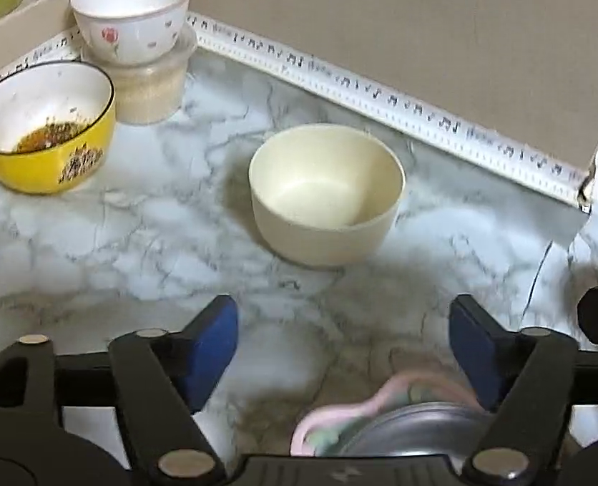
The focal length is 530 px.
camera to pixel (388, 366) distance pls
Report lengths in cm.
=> approximately 34.6 cm
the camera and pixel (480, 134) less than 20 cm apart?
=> no
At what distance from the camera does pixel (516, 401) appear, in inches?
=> approximately 3.0 in
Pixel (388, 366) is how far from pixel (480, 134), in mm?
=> approximately 201 mm
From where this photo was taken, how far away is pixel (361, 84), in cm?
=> approximately 44.1 cm
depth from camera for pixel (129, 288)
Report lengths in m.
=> approximately 0.375 m
